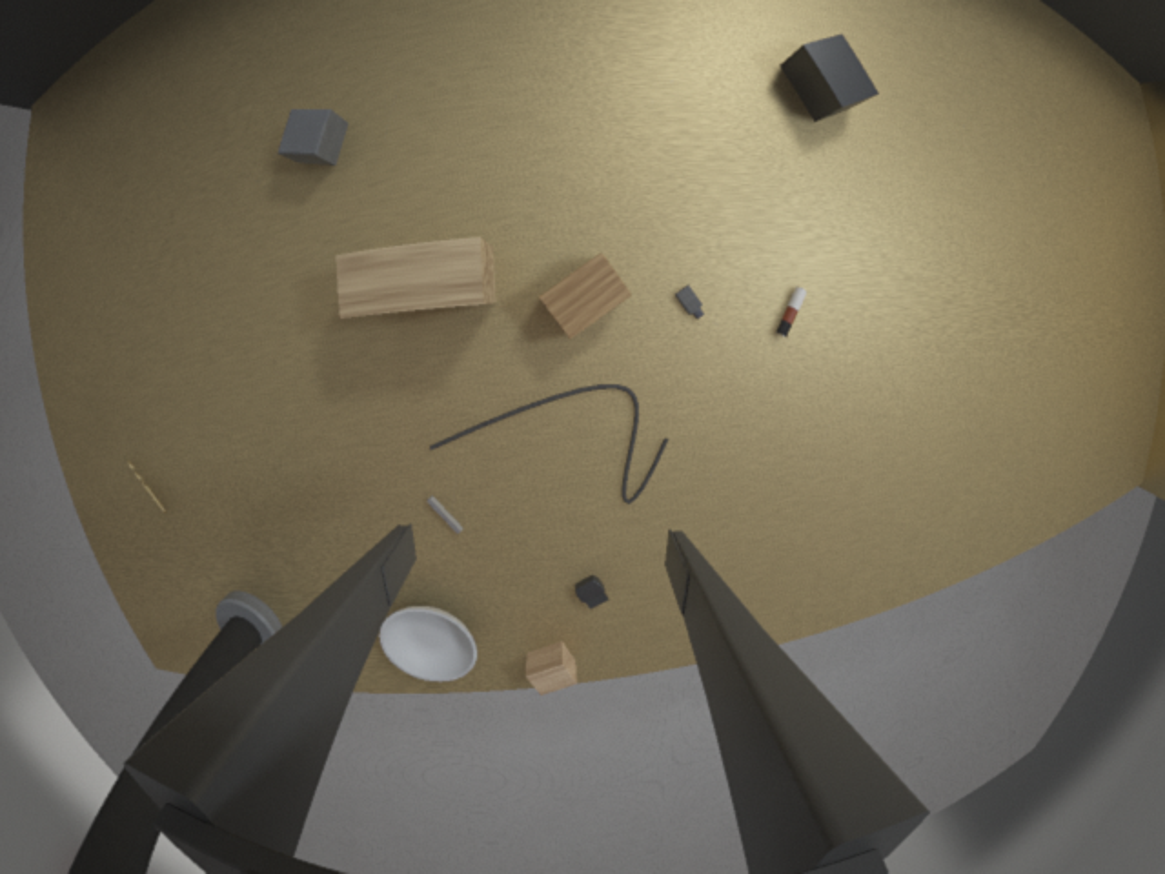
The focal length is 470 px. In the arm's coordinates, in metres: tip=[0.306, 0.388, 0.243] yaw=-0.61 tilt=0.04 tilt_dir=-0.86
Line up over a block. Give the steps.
Block: at (585, 295)
Where the gripper would land: (545, 402)
Offset right in the picture ≈ 0.028 m
Offset up in the picture ≈ 0.084 m
Picture right, in the arm's axes = (cos(yaw), sin(yaw)) = (cos(-0.61), sin(-0.61)) = (0.820, -0.573)
Picture up, in the arm's axes = (-sin(yaw), cos(yaw)) = (0.573, 0.820)
Move = offset right × picture right + offset up × picture up = 0.028 × (0.820, -0.573) + 0.084 × (0.573, 0.820) = (0.071, 0.053) m
New position = tip + move = (0.306, 0.388) + (0.071, 0.053) = (0.377, 0.441) m
Length of the move = √(0.071² + 0.053²) = 0.089 m
Lined up already (within 0.02 m)? 0.089 ≥ 0.02, so no
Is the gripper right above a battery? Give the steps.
Battery: at (790, 312)
Where the gripper would land: (545, 402)
Offset right in the picture ≈ 0.200 m
Offset up in the picture ≈ 0.082 m
Picture right, in the arm's axes = (cos(yaw), sin(yaw)) = (cos(-0.61), sin(-0.61)) = (0.820, -0.573)
Picture up, in the arm's axes = (-sin(yaw), cos(yaw)) = (0.573, 0.820)
Move = offset right × picture right + offset up × picture up = 0.200 × (0.820, -0.573) + 0.082 × (0.573, 0.820) = (0.211, -0.047) m
New position = tip + move = (0.306, 0.388) + (0.211, -0.047) = (0.517, 0.341) m
Length of the move = √(0.211² + (-0.047)²) = 0.216 m
Lined up (within 0.02 m)? 0.216 ≥ 0.02, so no
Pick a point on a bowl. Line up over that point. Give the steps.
Bowl: at (428, 643)
Where the gripper would land: (545, 402)
Offset right in the picture ≈ -0.125 m
Offset up in the picture ≈ -0.252 m
Picture right, in the arm's axes = (cos(yaw), sin(yaw)) = (cos(-0.61), sin(-0.61)) = (0.820, -0.573)
Picture up, in the arm's axes = (-sin(yaw), cos(yaw)) = (0.573, 0.820)
Move = offset right × picture right + offset up × picture up = -0.125 × (0.820, -0.573) + (-0.252) × (0.573, 0.820) = (-0.247, -0.135) m
New position = tip + move = (0.306, 0.388) + (-0.247, -0.135) = (0.059, 0.253) m
Length of the move = √((-0.247)² + (-0.135)²) = 0.281 m
Lined up already (within 0.02 m)? 0.281 ≥ 0.02, so no
